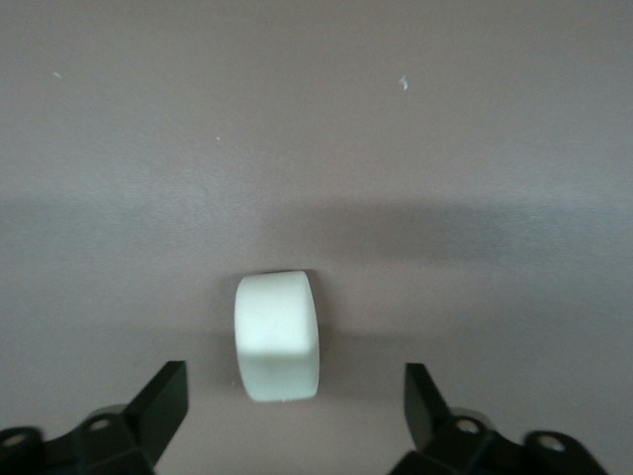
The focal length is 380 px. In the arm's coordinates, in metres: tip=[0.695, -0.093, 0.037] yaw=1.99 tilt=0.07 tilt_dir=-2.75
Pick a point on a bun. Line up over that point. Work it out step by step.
Bun: at (277, 336)
Spot straight below the gripper: (296, 382)
Gap right in the picture ≈ -0.008 m
Gap up in the picture ≈ 0.021 m
Picture right, in the arm's axes = (cos(yaw), sin(yaw)) = (cos(1.99), sin(1.99)) = (-0.407, 0.913)
Picture up, in the arm's axes = (-sin(yaw), cos(yaw)) = (-0.913, -0.407)
Move = gap right × picture right + gap up × picture up = -0.008 × (-0.407, 0.913) + 0.021 × (-0.913, -0.407) = (-0.016, -0.016) m
Target = tip + move = (0.695, -0.093) + (-0.016, -0.016) = (0.679, -0.109) m
Length of the move = √((-0.016)² + (-0.016)²) = 0.023 m
Already lined up (within 0.02 m)? 0.023 ≥ 0.02, so no
